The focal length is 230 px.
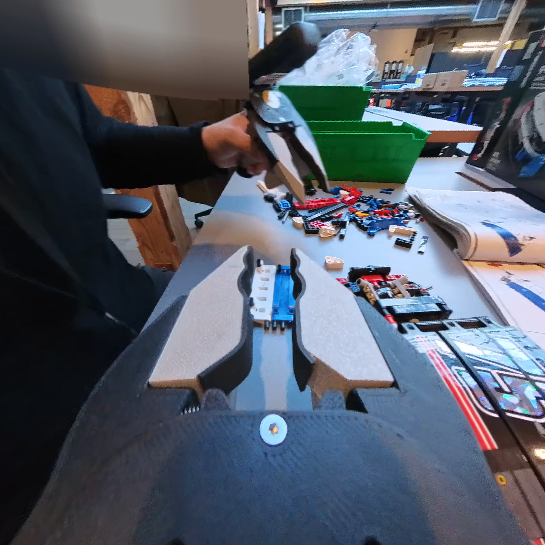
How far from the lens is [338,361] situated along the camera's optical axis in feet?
0.226

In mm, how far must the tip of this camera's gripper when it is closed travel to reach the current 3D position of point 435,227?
353

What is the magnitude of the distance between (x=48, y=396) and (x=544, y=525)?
0.315m

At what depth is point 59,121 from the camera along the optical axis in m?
0.222

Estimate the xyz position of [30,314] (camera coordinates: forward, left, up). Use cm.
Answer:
(18.4, 19.5, -3.4)

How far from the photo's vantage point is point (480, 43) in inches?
193.32

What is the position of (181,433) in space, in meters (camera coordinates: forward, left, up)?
(0.049, 0.020, -0.034)

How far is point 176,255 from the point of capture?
1.088 meters

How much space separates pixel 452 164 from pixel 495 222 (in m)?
0.466

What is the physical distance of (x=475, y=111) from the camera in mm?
2586

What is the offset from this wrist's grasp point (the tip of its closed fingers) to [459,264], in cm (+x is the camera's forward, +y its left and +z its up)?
(14.6, -24.5, -0.3)

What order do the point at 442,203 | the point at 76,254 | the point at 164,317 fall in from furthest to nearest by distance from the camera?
the point at 442,203
the point at 76,254
the point at 164,317

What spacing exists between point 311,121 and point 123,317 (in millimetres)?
679

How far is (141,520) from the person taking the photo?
0.125 feet

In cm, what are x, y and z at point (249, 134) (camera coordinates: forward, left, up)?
(32.2, 3.2, 19.4)

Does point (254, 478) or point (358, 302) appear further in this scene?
point (358, 302)

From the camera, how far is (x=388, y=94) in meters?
3.401

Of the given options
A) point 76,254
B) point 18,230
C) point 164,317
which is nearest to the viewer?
point 164,317

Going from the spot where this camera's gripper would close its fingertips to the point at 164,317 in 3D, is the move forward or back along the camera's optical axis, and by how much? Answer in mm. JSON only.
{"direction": "back", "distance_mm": 69}

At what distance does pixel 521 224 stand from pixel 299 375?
1.285 ft

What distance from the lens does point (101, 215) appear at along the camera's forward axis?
268 millimetres

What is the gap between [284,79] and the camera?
2.116ft

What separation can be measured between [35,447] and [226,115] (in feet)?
3.997

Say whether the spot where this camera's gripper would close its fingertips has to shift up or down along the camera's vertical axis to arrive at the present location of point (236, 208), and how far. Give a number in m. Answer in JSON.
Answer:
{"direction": "up", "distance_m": 0.113}

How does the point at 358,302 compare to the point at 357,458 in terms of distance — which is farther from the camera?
the point at 358,302

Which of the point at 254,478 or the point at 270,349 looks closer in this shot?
the point at 254,478

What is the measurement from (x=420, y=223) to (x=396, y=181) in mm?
205
